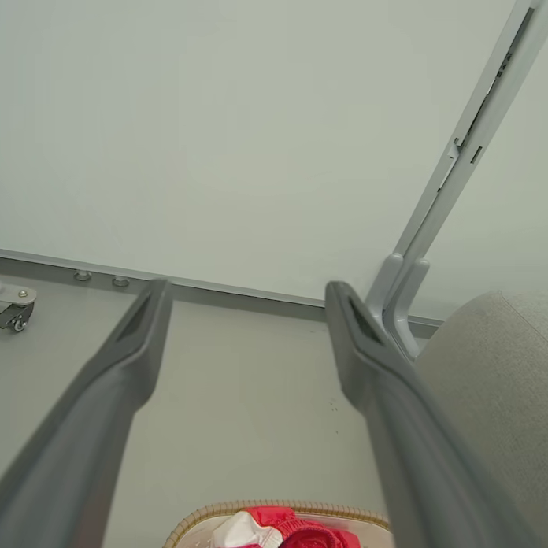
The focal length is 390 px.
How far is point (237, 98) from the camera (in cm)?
66.7
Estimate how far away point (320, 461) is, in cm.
65.0
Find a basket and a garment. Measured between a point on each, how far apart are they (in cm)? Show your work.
Basket: pixel (190, 542), depth ≈ 40.0 cm
Garment: pixel (266, 538), depth ≈ 37.3 cm
Offset in the image plane ≈ 8.2 cm
Depth offset = 40.0 − 37.3 = 2.7 cm
Straight-line distance = √(offset in the image plane² + depth offset²) = √(8.2² + 2.7²) = 8.6 cm
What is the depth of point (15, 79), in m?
0.623
